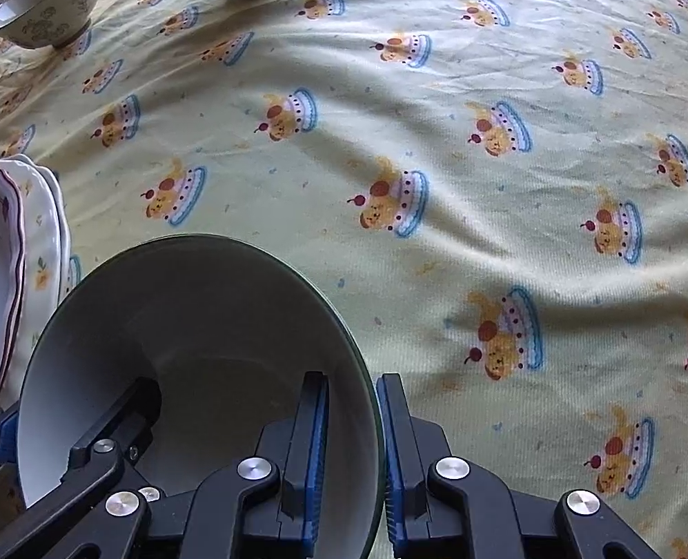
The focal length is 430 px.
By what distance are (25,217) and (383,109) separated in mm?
197

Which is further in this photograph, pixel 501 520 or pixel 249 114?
pixel 249 114

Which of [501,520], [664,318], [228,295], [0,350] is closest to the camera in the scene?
[501,520]

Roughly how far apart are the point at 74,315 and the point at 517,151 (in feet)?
0.692

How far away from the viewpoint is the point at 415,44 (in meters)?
0.236

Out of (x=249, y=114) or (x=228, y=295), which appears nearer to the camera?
(x=228, y=295)

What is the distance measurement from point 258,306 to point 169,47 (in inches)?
10.10

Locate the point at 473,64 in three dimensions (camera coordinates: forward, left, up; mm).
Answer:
(227, -78, 131)

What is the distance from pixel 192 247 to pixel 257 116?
0.142m

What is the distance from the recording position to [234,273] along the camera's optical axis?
111mm

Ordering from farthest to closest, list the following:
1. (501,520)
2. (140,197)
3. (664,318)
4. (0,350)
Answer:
(140,197)
(664,318)
(0,350)
(501,520)

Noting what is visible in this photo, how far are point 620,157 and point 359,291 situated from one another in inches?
6.56

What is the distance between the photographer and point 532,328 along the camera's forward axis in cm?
17.0

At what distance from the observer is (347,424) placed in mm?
96

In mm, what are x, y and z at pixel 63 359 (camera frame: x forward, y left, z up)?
(116, 93, -26)

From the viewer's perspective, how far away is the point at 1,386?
0.440 feet

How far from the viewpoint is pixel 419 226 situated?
192 millimetres

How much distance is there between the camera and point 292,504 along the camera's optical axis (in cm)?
6.9

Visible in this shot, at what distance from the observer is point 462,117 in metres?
0.212

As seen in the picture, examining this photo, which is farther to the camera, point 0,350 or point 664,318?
point 664,318

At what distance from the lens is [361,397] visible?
0.295ft

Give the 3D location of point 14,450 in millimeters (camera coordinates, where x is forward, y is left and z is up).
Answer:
(108, 118, -61)

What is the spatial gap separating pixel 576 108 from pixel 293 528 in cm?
25.1
